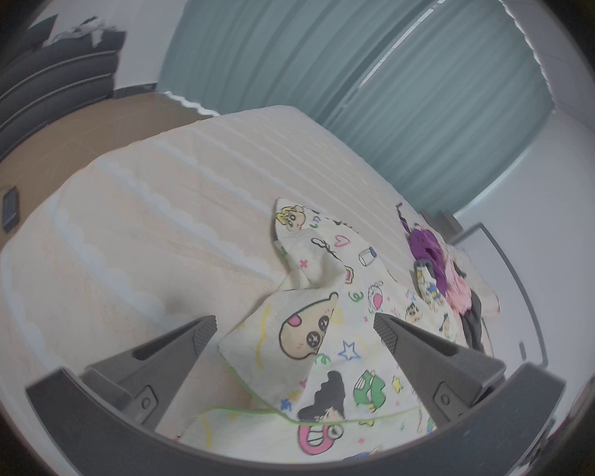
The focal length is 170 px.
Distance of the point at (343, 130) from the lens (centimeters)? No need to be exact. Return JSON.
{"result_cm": 115}
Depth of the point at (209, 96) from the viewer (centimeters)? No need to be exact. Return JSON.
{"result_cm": 106}
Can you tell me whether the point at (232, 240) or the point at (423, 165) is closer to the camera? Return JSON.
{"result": "point at (232, 240)"}
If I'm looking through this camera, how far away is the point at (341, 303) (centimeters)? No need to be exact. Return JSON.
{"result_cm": 18}
